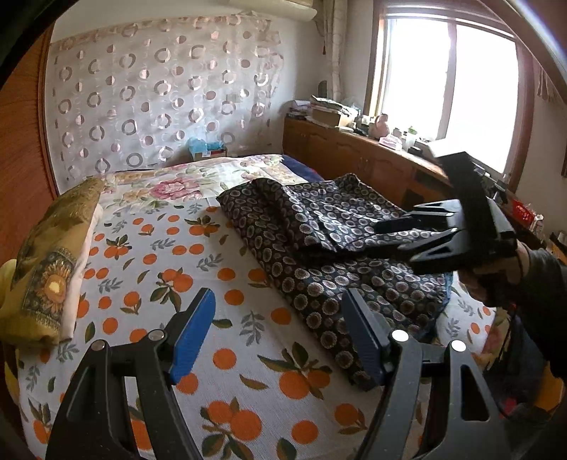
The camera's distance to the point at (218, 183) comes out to one hundred five centimetres.
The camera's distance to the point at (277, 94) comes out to one hundred eighty-two centimetres.
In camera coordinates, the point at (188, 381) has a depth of fourteen centimetres.
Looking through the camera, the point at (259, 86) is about one hundred sixty-eight centimetres away.
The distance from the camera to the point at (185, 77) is one hundred thirty-four centimetres.
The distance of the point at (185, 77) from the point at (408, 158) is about one hundred eighty-two centimetres.
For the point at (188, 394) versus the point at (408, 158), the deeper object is the point at (408, 158).
